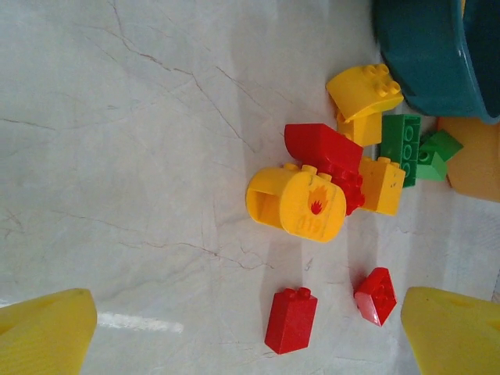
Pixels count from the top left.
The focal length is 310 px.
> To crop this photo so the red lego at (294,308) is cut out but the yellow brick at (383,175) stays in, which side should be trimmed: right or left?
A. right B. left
B.
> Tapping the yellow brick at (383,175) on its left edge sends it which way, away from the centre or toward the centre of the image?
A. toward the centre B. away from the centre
B.
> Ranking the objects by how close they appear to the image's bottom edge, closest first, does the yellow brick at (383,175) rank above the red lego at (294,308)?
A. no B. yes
A.
